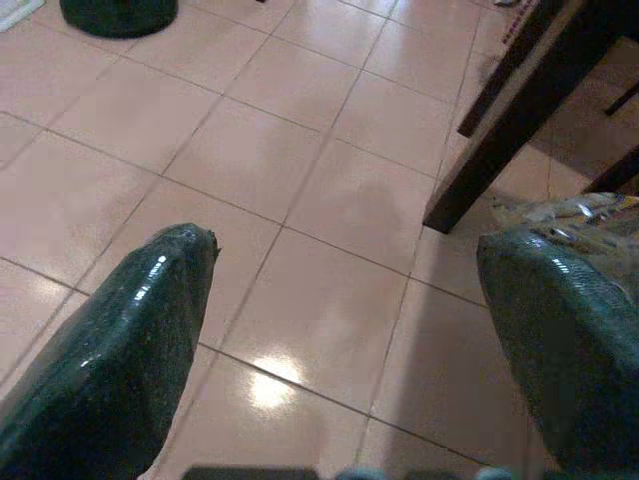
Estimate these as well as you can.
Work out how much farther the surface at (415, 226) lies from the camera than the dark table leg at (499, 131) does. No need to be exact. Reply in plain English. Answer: It's 0.27m deeper.
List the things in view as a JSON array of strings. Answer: ["tiled floor", "dark wooden furniture legs", "dark green rounded object", "two green-wrapped gripper fingers", "clear shiny plastic-like material"]
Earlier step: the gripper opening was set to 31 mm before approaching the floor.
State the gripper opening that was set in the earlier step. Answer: 31 mm
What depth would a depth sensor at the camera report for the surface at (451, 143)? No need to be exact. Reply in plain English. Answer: That's 1.06m.
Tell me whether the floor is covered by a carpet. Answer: No, the floor in view is bare tile.
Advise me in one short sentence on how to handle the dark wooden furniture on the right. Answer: Steer the gripper around its legs and avoid bumping them.
